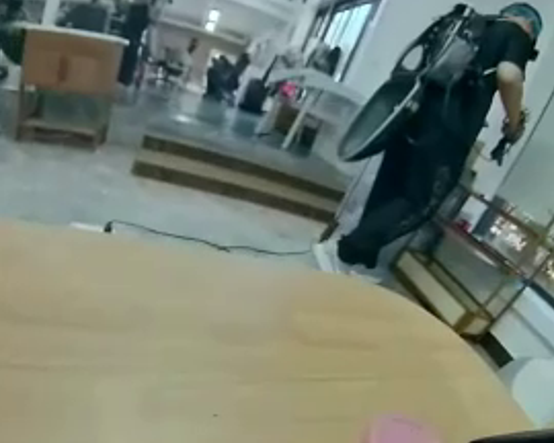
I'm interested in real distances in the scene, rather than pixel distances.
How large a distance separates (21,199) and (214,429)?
4.843 feet

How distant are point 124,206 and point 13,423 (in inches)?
56.51

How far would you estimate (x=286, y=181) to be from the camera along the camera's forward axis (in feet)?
7.85

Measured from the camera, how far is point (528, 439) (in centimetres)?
13.9

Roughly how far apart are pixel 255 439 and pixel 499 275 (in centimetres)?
177.5

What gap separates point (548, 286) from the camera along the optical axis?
1406 mm

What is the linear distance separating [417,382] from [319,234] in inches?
67.57

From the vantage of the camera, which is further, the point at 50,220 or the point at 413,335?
the point at 50,220

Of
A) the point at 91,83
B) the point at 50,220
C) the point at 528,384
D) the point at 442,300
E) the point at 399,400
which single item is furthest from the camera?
the point at 91,83

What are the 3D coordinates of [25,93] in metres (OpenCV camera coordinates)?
(-1.596, -0.924, 1.720)

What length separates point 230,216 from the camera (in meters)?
1.75

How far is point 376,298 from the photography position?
43.5 cm

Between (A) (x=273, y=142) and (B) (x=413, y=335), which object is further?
(A) (x=273, y=142)

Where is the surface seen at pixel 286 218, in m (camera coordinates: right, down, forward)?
(0.061, -0.022, 2.050)

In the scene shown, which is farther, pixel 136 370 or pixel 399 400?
pixel 399 400

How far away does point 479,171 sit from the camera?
184.1 cm

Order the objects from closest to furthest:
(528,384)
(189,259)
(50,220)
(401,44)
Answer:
1. (189,259)
2. (528,384)
3. (50,220)
4. (401,44)

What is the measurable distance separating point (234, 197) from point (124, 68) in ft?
7.77

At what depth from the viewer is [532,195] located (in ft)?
5.40

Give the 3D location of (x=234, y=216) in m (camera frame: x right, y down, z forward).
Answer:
(-0.236, -0.032, 1.768)

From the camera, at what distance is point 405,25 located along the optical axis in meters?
2.89

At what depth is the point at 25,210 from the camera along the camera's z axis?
1.10 metres

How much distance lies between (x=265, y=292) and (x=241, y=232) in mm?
1272
